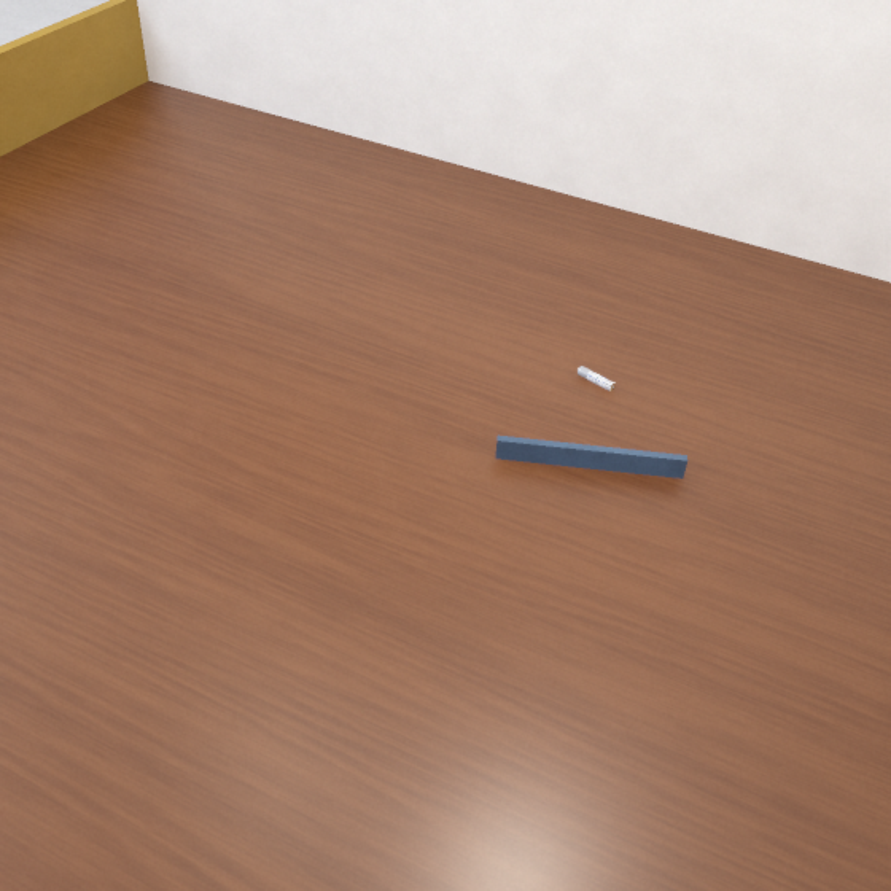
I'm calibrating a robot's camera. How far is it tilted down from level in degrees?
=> about 41 degrees
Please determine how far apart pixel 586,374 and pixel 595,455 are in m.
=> about 0.146 m
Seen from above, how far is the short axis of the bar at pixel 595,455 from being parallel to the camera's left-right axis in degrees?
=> about 85 degrees
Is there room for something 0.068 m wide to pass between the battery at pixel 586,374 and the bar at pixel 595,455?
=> yes
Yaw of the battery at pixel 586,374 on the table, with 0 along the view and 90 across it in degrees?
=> about 50 degrees
